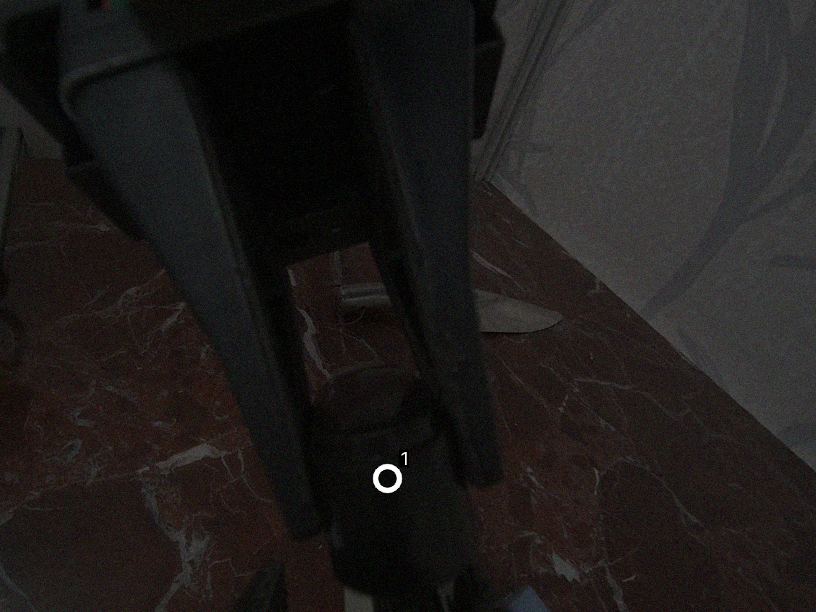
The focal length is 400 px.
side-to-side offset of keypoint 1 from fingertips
5 millimetres to the right

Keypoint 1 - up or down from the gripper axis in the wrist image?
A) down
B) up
B)

